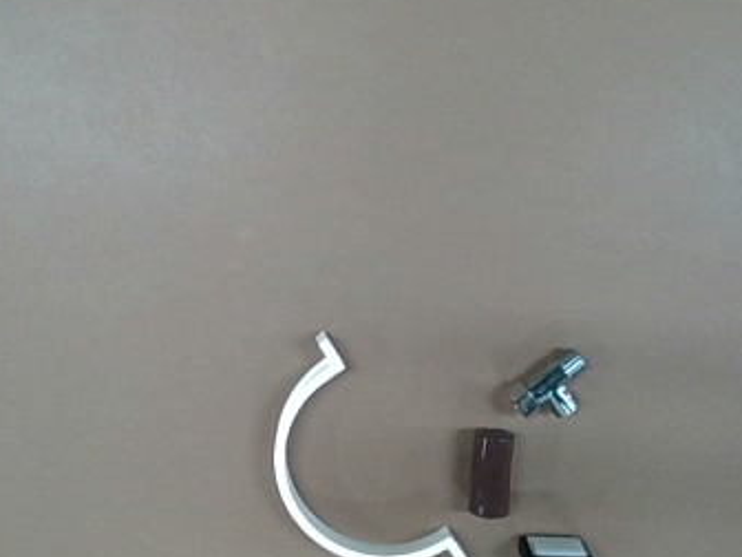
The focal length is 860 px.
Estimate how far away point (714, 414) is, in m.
0.641
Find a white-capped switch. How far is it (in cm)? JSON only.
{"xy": [555, 555], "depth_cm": 62.5}
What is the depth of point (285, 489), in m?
0.619
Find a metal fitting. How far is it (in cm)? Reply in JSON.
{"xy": [548, 383], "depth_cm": 61.5}
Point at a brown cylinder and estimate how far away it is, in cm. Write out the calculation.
Pixel: (486, 474)
Endpoints: (488, 518), (493, 430)
Span in the image = √((493 - 488)² + (518 - 430)²) = 88 px
Actual span ≈ 6.5 cm
Depth = focal length × actual span / span in the image = 860 × 6.5 / 88 = 63.5 cm
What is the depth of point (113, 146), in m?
0.597
